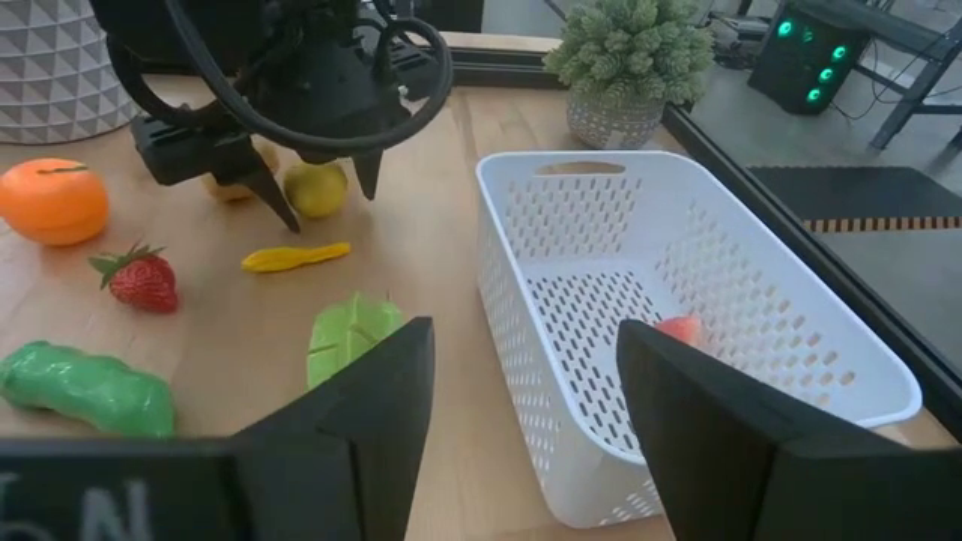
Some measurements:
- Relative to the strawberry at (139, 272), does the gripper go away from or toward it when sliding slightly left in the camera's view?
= toward
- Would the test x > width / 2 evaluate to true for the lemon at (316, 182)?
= no
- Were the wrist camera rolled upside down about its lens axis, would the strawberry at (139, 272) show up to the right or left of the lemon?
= right
